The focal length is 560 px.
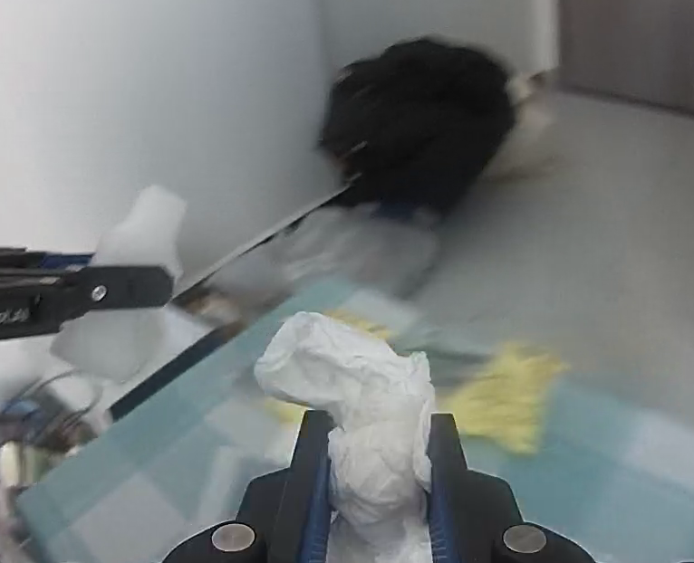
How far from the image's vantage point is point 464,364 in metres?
0.426

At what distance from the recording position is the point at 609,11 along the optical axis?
79.59 inches

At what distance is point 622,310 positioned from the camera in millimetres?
1085

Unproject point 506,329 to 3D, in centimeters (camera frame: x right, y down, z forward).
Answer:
(32.4, 9.7, 110.3)

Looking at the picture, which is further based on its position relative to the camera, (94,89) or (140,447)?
(94,89)

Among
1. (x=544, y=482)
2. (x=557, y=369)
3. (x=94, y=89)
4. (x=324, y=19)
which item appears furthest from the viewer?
(x=324, y=19)

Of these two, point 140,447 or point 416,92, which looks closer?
point 140,447

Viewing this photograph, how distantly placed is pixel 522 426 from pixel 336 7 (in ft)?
4.253

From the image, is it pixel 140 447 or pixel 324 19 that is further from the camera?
pixel 324 19

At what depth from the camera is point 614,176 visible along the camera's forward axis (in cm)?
159.3

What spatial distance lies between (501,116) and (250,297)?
738 millimetres

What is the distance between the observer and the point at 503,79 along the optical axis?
4.401ft

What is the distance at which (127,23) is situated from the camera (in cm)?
95.7

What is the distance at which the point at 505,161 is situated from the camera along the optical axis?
5.036 feet

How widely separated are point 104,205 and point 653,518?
1064 mm

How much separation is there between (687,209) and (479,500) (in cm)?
161.5

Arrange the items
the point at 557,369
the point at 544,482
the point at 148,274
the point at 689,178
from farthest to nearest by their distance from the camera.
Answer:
the point at 689,178 → the point at 557,369 → the point at 544,482 → the point at 148,274

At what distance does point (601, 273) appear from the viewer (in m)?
1.204

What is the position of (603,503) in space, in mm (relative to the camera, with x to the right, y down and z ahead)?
(167, 147, 319)

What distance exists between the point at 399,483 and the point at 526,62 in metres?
2.525

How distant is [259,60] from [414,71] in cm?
35.8

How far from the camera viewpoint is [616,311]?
3.573 feet

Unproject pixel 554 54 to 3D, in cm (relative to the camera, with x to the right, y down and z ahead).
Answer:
(94.6, -105.6, 231.3)
